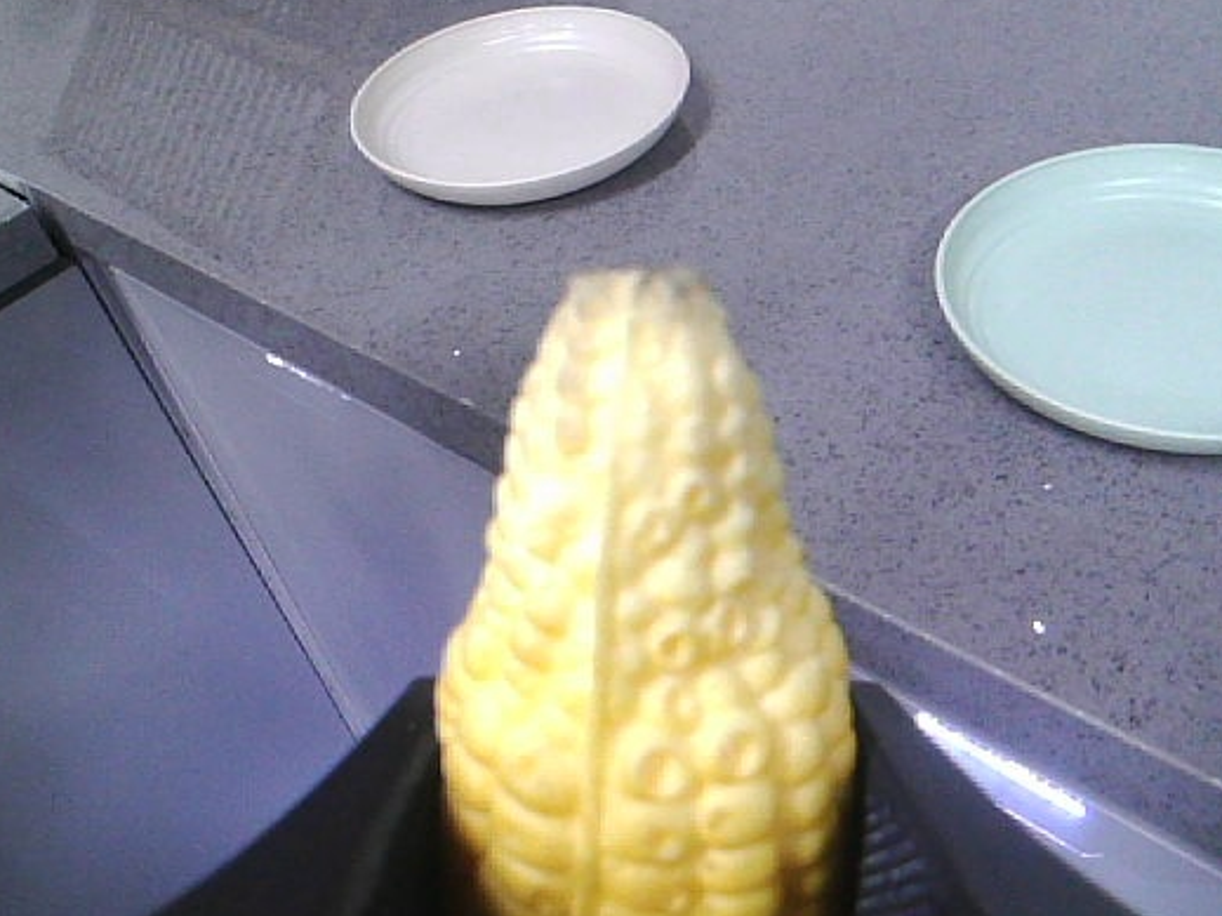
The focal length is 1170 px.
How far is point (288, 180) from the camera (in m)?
0.712
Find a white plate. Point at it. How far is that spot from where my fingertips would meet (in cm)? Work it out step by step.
Where the fingertips would meet: at (654, 766), depth ≈ 12.0 cm
White plate: at (523, 100), depth ≈ 73.7 cm
Ahead = object depth − fingertip depth = 73.7 − 12.0 = 61.7 cm
Right of the fingertips ≈ -8.1 cm
Down from the fingertips ≈ -26.5 cm
Total distance = √(ahead² + right² + down²) = √(61.7² + (-8.1)² + (-26.5)²) = 67.6 cm
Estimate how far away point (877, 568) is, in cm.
47.4
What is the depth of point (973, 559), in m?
0.466
